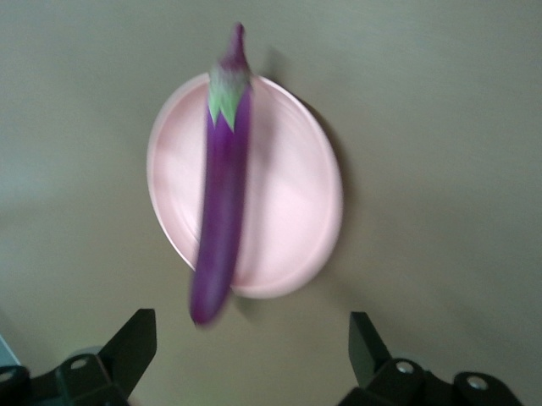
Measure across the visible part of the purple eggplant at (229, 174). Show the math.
Physical size ≈ 3.1 cm
Opposite edges: (206, 173), (246, 176)
Size in the image = √((246 − 206)² + (176 − 173)²) = 40 px
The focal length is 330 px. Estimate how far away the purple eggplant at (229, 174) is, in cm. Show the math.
Depth = focal length × physical size ÷ size in the image = 330 × 3.1 ÷ 40 = 25.6 cm
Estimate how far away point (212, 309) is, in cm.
29.3
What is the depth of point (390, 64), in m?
0.231
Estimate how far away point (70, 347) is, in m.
0.548
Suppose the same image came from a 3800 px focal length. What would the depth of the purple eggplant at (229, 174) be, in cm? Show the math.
Depth = focal length × physical size ÷ size in the image = 3800 × 3.1 ÷ 40 = 294.5 cm
